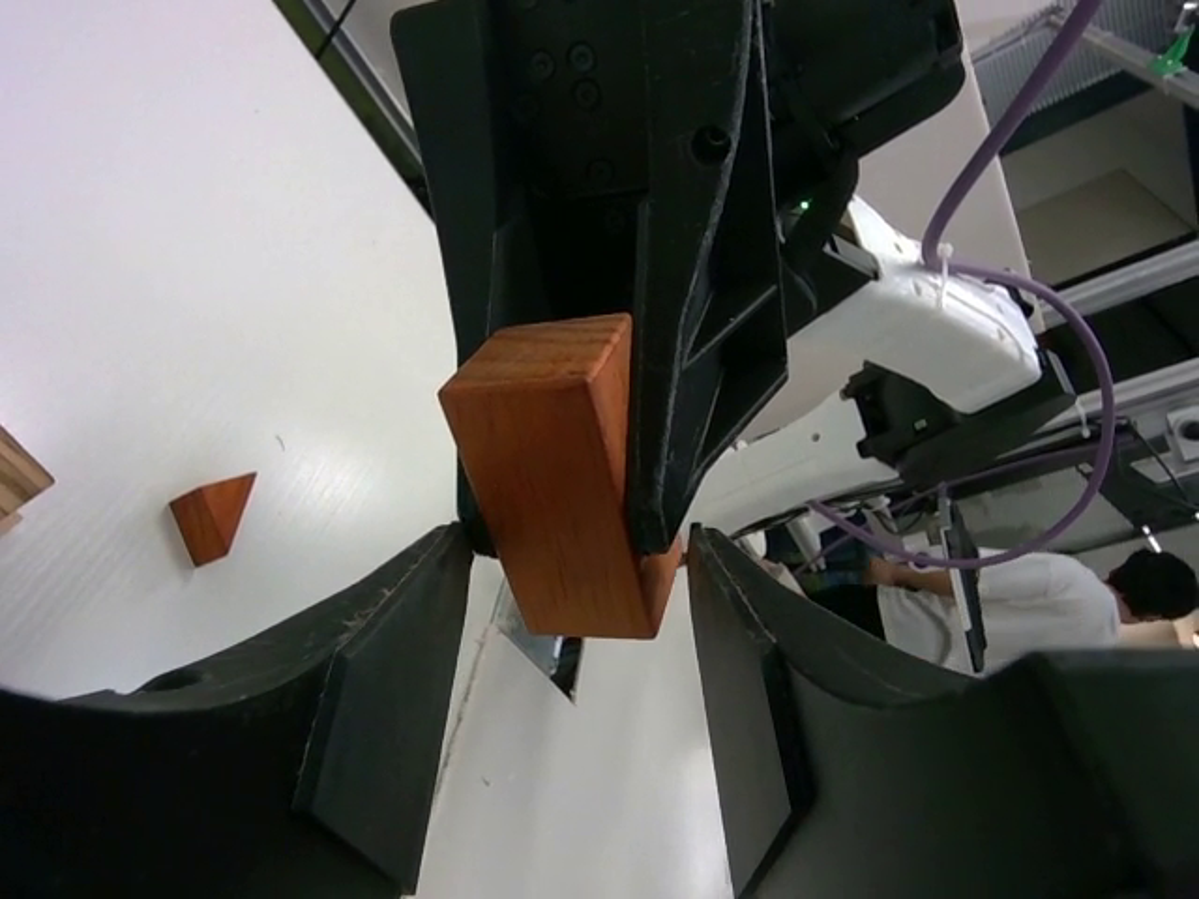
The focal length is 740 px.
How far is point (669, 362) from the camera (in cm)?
14.0
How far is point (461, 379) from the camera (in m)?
0.130
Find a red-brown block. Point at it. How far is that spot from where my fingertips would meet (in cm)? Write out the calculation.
Where the fingertips would meet: pixel (573, 541), depth ≈ 14.9 cm
Red-brown block: pixel (534, 407), depth ≈ 12.6 cm
Forward = object depth − fingertip depth = 12.6 − 14.9 = -2.3 cm
Right of the fingertips ≈ -0.6 cm
Down from the fingertips ≈ -2.6 cm
Straight-line distance = √(forward² + right² + down²) = √((-2.3)² + (-0.6)² + (-2.6)²) = 3.5 cm
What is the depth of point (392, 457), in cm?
60.1
